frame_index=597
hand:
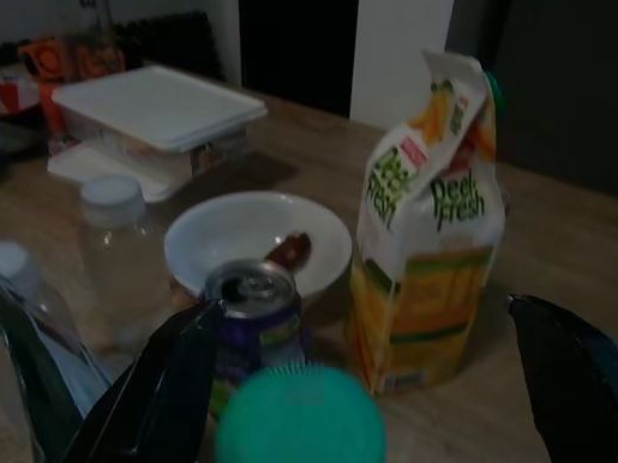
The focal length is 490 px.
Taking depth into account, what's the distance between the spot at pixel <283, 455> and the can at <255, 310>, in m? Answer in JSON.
{"answer_m": 0.138}

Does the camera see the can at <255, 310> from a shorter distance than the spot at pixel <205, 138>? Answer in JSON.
{"answer": true}

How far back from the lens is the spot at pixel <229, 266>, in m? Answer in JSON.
{"answer_m": 0.290}

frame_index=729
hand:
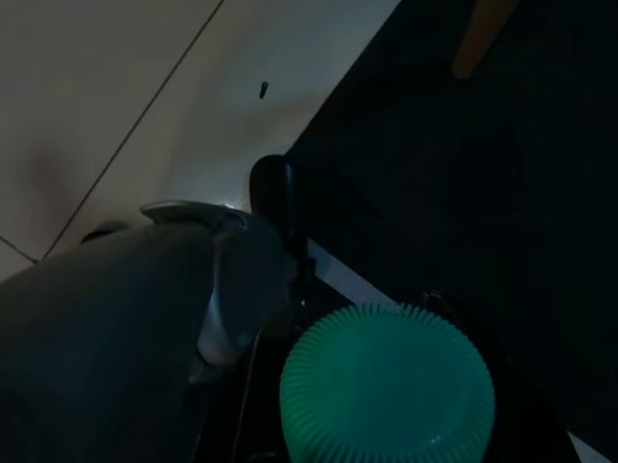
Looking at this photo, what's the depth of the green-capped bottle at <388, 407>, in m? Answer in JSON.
{"answer_m": 0.064}

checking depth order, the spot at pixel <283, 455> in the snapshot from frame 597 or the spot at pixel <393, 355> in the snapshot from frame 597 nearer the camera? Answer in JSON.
{"answer": "spot at pixel <283, 455> in the snapshot from frame 597"}

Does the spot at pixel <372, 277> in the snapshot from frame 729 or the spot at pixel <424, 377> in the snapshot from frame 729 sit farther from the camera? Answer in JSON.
{"answer": "spot at pixel <372, 277> in the snapshot from frame 729"}

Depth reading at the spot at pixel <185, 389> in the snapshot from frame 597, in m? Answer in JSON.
{"answer_m": 0.085}

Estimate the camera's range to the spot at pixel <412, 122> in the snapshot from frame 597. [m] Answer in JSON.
{"answer_m": 0.293}

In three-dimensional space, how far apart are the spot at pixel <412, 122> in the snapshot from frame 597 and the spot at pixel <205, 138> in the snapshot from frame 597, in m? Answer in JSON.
{"answer_m": 0.234}

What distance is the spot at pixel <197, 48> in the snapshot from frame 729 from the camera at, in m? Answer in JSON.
{"answer_m": 0.618}

